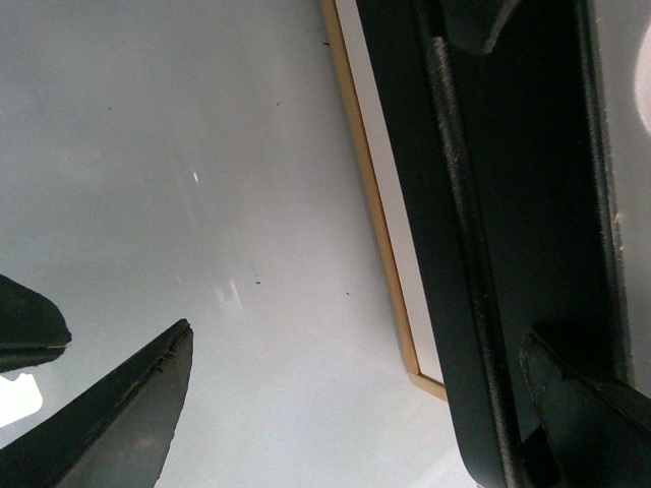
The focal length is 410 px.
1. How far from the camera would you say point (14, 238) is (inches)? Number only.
6.4
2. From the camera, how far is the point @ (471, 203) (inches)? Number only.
3.2
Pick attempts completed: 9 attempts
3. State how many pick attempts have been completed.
9 attempts
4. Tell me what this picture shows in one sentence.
Dark gripper fingers reach in from the bottom of the view, near a long black object and a white strip with light wood edging, over a pale surface with a few dark specks.
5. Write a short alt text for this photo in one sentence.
A tilted close-up of a large black object beside a thin wooden edge on a pale surface.
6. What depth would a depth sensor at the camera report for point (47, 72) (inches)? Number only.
6.5
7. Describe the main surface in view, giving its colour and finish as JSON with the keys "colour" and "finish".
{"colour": "pale grey", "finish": "smooth, slightly shiny"}
